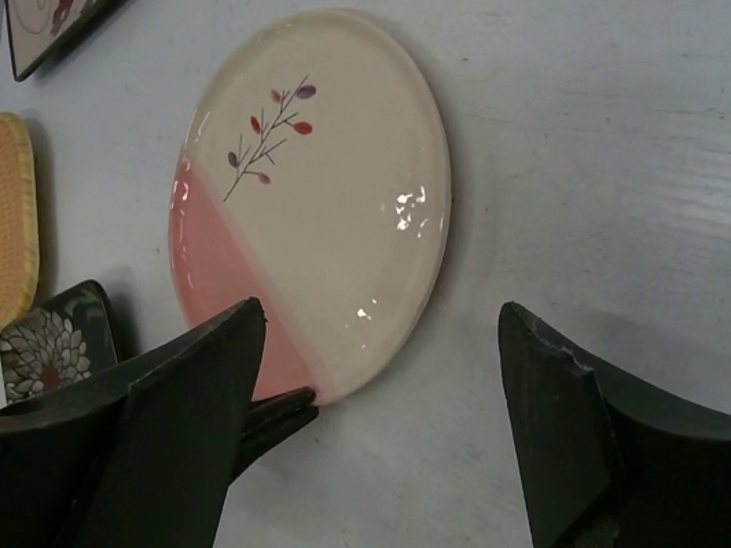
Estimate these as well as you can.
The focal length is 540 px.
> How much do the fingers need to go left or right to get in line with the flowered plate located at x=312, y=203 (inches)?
Laterally, the flowered plate located at x=312, y=203 lies away from the gripper tips by 1.7 in left.
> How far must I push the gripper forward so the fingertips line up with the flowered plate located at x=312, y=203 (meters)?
The forward offset of the flowered plate located at x=312, y=203 from the gripper's fingertips along the gripper's pointing direction is 0.121 m.
